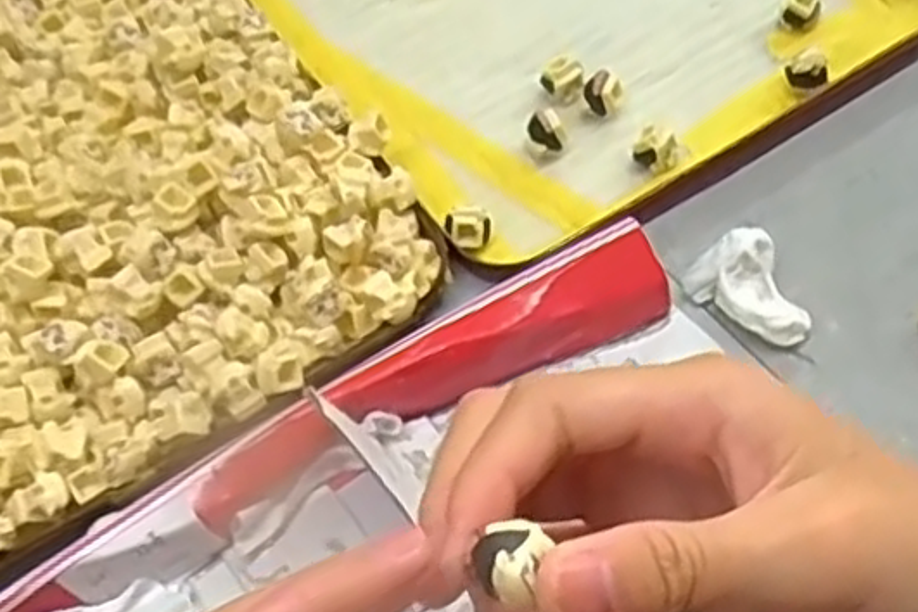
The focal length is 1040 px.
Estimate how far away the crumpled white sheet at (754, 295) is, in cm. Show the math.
Edges: (692, 264), (810, 332)
Real size ≈ 4.7 cm
Apparent size = √((810 - 692)² + (332 - 264)²) = 136 px
Distance = focal length × real size / apparent size = 1040 × 4.7 / 136 = 35.9 cm
